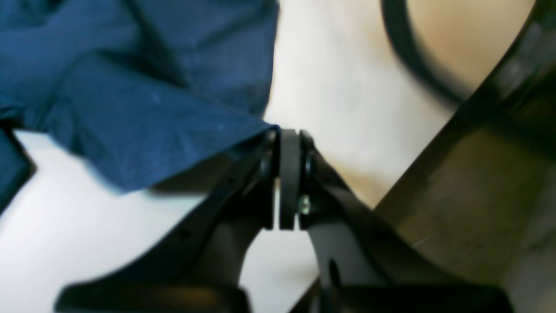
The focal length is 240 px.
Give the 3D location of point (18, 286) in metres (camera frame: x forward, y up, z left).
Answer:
(0.164, -0.092, 0.190)

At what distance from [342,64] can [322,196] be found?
0.200 meters

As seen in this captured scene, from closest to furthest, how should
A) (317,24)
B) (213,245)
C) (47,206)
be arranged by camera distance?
1. (213,245)
2. (47,206)
3. (317,24)

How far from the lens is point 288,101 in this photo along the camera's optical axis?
0.743 feet

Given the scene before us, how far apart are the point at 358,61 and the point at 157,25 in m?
0.196

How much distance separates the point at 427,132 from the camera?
24.9 cm

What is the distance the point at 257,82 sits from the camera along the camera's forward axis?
22.4cm

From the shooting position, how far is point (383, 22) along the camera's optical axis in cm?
26.5

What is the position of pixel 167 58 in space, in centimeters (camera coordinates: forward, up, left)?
(20.6, 8.8, 10.1)

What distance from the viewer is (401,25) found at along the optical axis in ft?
0.876

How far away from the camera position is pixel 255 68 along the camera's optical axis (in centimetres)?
22.6

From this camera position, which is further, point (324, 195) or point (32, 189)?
point (32, 189)

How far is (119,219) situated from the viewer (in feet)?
0.613

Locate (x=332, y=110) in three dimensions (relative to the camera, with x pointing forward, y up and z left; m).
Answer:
(0.232, 0.048, -0.049)

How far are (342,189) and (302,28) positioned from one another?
21.5cm

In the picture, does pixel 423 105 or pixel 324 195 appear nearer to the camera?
pixel 324 195

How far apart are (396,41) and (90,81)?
0.294m

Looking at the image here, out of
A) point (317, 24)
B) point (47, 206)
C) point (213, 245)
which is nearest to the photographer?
point (213, 245)

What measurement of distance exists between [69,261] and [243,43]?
230mm

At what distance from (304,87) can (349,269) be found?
0.635 feet

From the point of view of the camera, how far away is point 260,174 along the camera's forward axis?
93mm

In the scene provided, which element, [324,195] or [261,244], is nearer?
[324,195]

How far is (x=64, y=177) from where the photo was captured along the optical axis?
18.4cm
